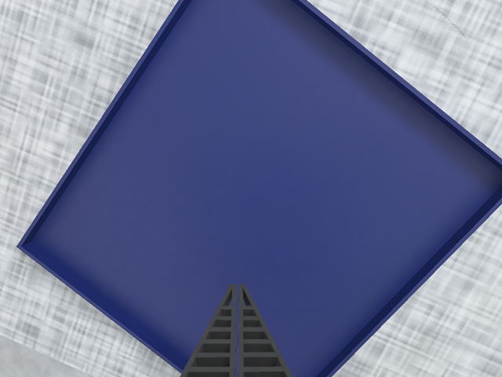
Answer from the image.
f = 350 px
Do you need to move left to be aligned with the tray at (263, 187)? No
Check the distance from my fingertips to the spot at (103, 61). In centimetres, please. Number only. 16.7
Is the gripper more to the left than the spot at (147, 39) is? No
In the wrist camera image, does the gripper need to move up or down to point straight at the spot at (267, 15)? up
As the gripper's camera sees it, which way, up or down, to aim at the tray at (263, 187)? up
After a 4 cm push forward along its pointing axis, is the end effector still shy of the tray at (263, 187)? Yes
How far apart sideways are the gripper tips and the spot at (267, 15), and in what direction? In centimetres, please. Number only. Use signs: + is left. -1.8
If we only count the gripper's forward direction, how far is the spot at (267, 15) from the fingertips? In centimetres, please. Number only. 10.9
